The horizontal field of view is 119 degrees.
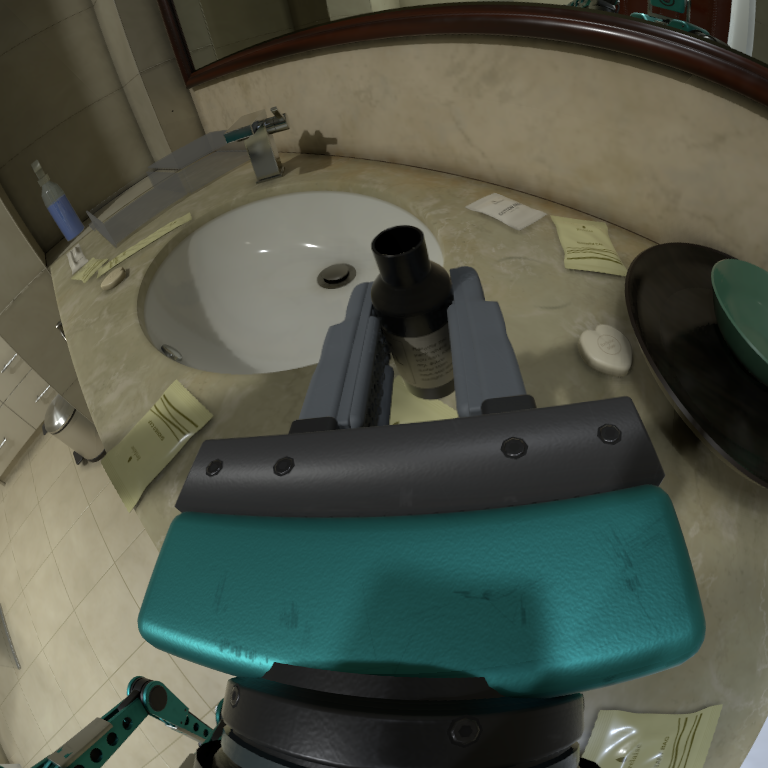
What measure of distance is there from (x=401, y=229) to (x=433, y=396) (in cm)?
7.5

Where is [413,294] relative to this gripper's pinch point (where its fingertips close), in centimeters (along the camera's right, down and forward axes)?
(-0.5, 0.4, -3.3)

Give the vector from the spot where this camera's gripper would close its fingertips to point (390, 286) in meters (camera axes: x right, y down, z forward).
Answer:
(-0.012, 0.001, -0.032)

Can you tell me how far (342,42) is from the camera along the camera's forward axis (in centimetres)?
37.5

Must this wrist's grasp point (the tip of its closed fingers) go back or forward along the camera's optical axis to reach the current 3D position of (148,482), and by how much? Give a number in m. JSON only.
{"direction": "forward", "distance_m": 0.099}

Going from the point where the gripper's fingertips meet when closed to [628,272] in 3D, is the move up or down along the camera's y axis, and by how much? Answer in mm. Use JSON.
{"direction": "up", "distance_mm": 65}

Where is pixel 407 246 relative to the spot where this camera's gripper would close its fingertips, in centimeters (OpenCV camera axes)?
(-0.7, -1.4, -3.0)

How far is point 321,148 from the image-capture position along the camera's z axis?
0.61 metres

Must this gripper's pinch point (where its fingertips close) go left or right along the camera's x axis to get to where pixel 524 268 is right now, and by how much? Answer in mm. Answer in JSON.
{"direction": "right", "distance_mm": 124}

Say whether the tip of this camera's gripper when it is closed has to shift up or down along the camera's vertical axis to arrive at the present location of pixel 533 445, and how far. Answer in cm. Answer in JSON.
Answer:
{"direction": "down", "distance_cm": 4.4}

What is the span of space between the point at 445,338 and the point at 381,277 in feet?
0.11

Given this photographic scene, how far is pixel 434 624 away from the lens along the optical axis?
0.135ft

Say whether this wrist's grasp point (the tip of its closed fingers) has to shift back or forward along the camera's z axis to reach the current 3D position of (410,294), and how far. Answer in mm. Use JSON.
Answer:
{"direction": "back", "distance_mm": 33}

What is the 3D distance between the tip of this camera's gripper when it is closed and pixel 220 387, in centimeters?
21.9

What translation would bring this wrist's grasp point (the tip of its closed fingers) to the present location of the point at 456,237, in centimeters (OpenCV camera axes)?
(6.5, -12.8, 23.0)

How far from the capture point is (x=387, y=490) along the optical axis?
0.06 metres

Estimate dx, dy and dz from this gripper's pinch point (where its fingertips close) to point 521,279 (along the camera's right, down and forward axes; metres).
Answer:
(0.116, -0.066, 0.177)

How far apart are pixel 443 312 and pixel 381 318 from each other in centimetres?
2.2

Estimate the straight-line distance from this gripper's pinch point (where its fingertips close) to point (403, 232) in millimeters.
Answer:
39

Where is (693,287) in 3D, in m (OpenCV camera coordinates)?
(0.326, -0.102, 0.284)
